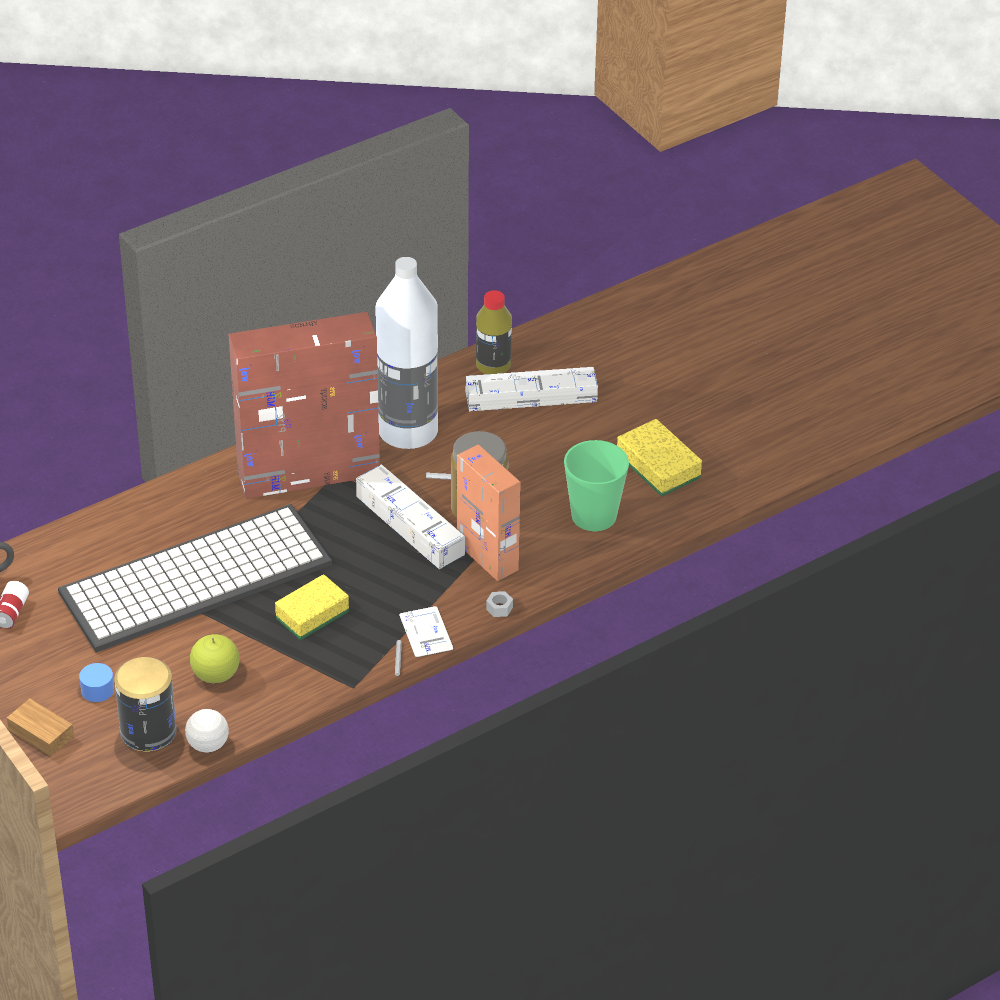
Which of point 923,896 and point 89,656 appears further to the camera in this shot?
point 923,896

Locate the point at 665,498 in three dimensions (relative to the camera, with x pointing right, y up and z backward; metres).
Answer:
(0.238, 0.002, -4.331)

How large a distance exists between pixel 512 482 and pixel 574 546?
201mm

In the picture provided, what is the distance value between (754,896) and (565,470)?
2.184 feet

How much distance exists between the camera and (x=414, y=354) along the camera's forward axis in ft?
14.042

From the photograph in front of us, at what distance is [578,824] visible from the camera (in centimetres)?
391.4

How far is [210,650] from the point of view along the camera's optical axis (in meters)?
4.020

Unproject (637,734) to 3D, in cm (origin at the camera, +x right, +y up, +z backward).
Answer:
(17.6, -30.1, -386.7)

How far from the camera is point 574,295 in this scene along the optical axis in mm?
6130

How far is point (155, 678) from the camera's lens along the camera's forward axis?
3913 millimetres

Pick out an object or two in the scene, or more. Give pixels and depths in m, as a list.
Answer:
- cylinder [96, 682]: 4.017 m

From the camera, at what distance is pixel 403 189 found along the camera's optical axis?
5.559 m

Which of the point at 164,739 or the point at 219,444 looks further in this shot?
the point at 219,444

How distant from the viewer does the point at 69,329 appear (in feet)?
19.798

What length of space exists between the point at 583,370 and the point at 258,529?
568 mm

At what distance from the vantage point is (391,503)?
425.9 cm

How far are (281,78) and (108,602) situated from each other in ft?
8.998

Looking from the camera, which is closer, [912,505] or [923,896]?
[923,896]
